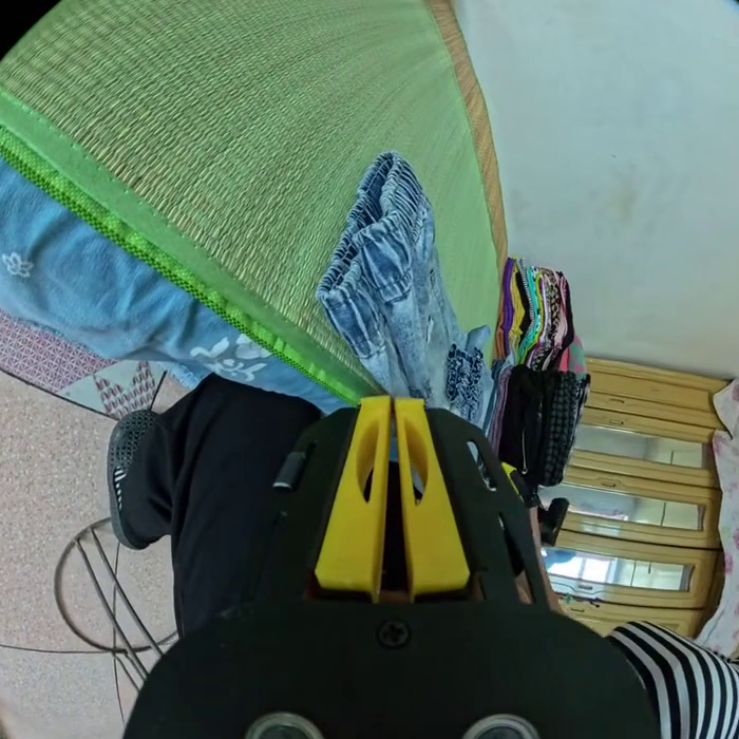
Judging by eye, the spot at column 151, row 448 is 26 centimetres from the camera.
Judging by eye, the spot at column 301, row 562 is 6 centimetres from the camera.
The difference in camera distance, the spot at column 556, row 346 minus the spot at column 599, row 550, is -25 centimetres.
